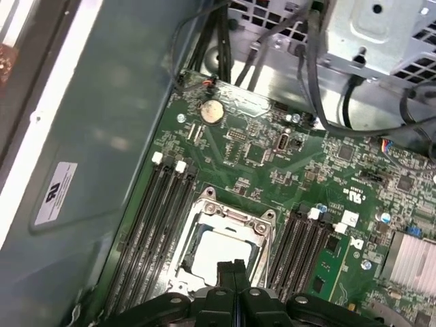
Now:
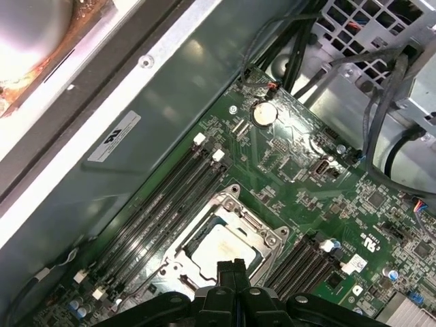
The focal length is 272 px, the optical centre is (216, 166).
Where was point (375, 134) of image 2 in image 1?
[316, 95]
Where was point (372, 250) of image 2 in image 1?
[359, 201]
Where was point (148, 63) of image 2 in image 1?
[40, 117]
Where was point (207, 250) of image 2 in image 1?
[203, 259]
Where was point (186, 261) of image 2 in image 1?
[188, 277]
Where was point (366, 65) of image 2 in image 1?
[290, 30]
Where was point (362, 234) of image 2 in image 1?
[344, 190]
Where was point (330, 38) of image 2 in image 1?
[248, 18]
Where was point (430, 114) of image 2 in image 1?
[352, 60]
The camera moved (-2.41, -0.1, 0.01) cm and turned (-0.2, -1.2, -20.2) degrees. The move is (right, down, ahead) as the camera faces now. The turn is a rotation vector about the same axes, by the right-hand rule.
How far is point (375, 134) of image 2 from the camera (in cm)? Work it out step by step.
Same point in image 1: (316, 95)
Lens distortion: small
Corrected for the turn = (316, 95) rotated by (0.2, 1.2, 20.2) degrees = (341, 134)
Shift in x = 341 - 375 = -34 px
Pixels from centre = 341 - 216 = 125 px
Depth = (focal length · move right - pixels from centre · move ahead) / shift = (272 · (-2.41) - 125 · 0.01) / (-34) = (-655.52 - 1.25) / (-34) = -656.77 / (-34) = 19.3 cm
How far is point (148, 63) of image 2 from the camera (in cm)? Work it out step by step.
Same point in image 1: (40, 117)
Lens distortion: small
Corrected for the turn = (40, 117) rotated by (0.2, 1.2, 20.2) degrees = (75, 61)
Shift in x = 75 - 148 = -73 px
Pixels from centre = 75 - 216 = -141 px
Depth = (focal length · move right - pixels from centre · move ahead) / shift = (272 · (-2.41) - (-141) · 0.01) / (-73) = (-655.52 - (-1.41)) / (-73) = -654.11 / (-73) = 9.0 cm
